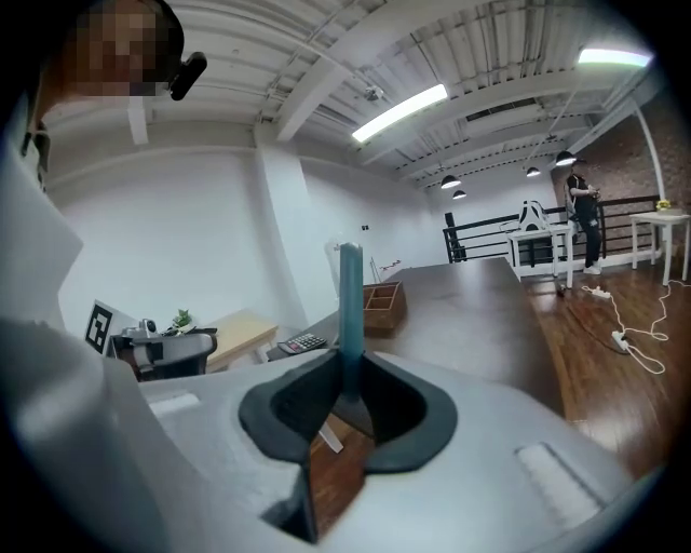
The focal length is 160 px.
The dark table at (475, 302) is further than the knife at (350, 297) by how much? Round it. About 0.4 meters.
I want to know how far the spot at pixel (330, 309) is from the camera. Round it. About 2.1 meters.
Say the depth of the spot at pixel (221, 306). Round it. About 1.4 meters.
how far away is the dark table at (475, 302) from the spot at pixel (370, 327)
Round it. About 0.4 meters.
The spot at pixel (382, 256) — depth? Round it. About 3.4 meters.
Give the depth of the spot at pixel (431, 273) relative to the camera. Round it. About 1.0 meters.
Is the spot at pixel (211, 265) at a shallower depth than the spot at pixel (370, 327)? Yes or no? No.
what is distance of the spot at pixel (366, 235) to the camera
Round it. About 3.1 meters.
